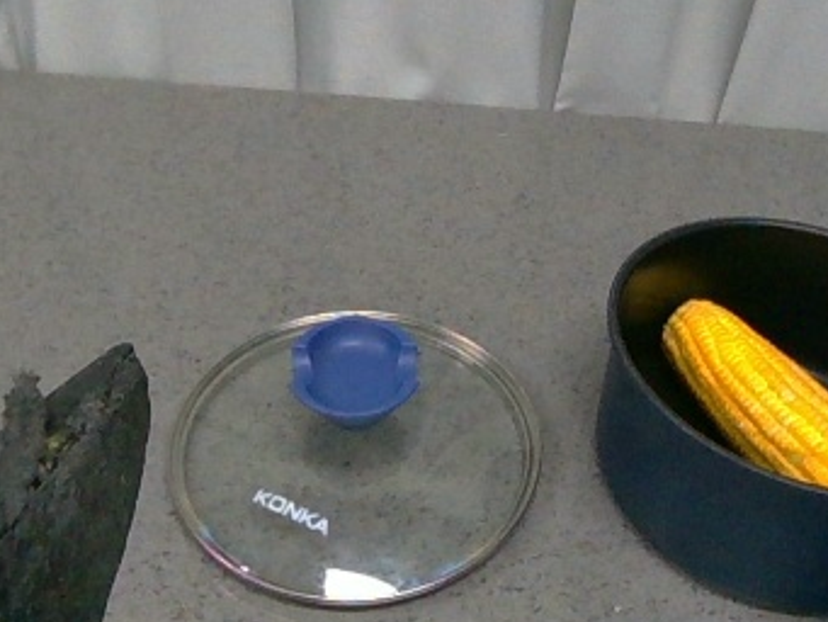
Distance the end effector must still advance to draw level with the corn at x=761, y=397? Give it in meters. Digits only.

0.233

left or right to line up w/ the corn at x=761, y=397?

right

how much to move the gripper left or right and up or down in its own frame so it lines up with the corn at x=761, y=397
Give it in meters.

right 0.119 / down 0.206

